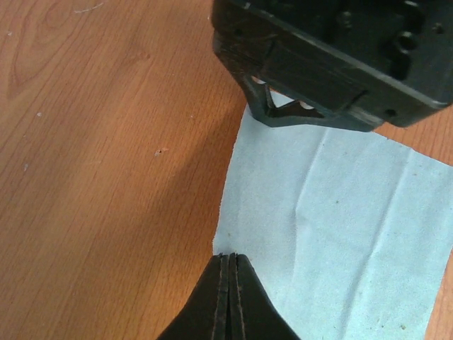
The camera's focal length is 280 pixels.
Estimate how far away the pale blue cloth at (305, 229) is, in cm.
15.6
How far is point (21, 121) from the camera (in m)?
0.180
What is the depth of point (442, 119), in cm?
17.1
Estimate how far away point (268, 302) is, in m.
0.063
